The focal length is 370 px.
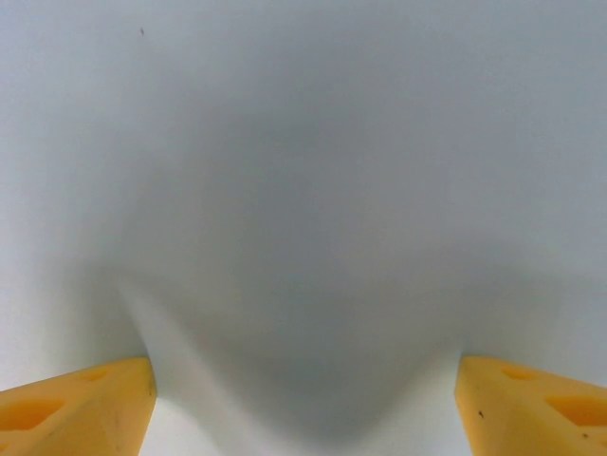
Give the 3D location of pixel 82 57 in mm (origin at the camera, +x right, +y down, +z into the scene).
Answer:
(-39, -31, 65)

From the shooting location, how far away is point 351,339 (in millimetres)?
89

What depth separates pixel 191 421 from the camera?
99 millimetres

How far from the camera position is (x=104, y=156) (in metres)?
0.072

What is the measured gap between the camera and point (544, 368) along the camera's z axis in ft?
0.306

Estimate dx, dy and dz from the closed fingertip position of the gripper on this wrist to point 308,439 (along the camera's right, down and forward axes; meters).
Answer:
(0.001, 0.022, 0.009)

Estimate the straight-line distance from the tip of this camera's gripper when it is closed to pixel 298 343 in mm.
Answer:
10

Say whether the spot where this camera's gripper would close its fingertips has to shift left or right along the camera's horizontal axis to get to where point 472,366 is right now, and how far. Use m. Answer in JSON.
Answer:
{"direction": "right", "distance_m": 0.038}

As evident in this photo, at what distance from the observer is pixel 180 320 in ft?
0.284

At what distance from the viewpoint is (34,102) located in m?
0.068

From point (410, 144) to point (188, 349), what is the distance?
6.8cm

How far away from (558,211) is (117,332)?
102 millimetres

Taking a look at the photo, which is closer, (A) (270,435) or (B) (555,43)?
(B) (555,43)

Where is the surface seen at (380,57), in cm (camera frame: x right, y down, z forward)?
(1.4, -3.1, 6.6)

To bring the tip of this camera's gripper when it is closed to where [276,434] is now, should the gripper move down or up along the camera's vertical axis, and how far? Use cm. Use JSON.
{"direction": "down", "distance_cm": 2.0}

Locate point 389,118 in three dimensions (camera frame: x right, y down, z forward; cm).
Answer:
(1.6, -2.1, 7.0)

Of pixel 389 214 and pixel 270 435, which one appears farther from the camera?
pixel 270 435

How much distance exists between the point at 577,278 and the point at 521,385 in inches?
1.16

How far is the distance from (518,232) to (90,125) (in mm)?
89

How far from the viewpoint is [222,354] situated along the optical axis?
3.56 inches

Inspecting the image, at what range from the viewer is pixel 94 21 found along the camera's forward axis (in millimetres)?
63

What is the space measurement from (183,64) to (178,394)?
78mm

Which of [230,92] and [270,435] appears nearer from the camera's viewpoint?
[230,92]

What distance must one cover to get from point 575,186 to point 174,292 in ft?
0.288

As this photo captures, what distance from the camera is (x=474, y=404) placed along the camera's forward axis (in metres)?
0.084
